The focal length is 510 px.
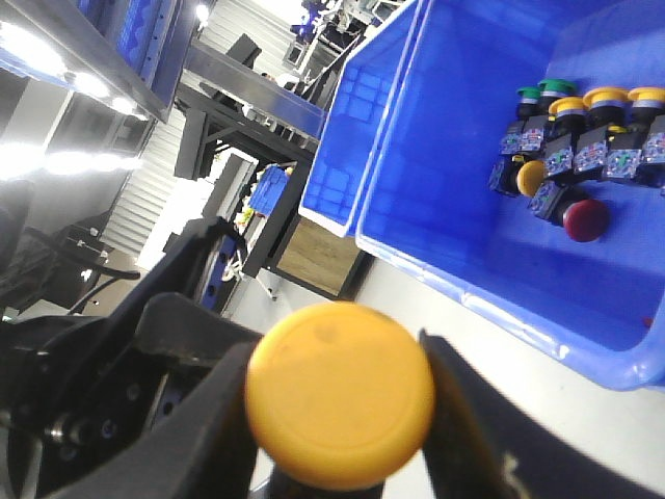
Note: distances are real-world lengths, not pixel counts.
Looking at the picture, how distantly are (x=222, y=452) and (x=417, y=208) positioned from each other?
533 mm

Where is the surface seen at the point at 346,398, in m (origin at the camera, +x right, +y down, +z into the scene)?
(0.003, 0.029, 0.092)

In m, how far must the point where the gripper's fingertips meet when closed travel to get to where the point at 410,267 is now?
0.308

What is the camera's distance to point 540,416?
18.26 inches

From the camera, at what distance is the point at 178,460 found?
0.070 metres

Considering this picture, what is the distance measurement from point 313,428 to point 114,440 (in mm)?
104

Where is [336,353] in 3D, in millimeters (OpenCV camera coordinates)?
(1, 22, 98)

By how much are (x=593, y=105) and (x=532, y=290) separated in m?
0.184

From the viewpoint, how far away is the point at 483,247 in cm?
61.9

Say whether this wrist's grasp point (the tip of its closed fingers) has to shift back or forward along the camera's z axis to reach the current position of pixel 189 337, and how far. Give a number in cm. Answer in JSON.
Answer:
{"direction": "forward", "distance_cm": 4.7}

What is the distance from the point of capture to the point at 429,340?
0.110 meters

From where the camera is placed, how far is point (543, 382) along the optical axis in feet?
1.561

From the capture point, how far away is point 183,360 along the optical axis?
16.1 cm

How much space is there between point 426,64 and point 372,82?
475 millimetres

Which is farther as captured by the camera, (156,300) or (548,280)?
(548,280)

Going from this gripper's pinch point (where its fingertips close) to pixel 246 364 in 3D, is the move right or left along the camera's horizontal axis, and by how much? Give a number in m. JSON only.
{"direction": "left", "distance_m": 0.019}

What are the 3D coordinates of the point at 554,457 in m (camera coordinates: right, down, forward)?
(0.030, 0.029, 0.069)

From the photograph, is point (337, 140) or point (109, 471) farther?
point (337, 140)

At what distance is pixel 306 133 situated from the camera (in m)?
1.086

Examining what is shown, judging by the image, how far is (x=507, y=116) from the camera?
23.93 inches

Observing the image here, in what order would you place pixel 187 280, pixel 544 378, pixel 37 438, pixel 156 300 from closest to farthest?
pixel 37 438
pixel 156 300
pixel 187 280
pixel 544 378

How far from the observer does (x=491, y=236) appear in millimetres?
616

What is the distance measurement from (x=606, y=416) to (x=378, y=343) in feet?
1.254

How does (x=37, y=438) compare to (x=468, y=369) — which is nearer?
(x=468, y=369)

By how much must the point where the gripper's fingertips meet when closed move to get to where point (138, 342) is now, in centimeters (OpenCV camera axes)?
(-6.4, 0.2, 4.8)

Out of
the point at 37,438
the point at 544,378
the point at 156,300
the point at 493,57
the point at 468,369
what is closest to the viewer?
the point at 468,369

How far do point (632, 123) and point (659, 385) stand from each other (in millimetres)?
297
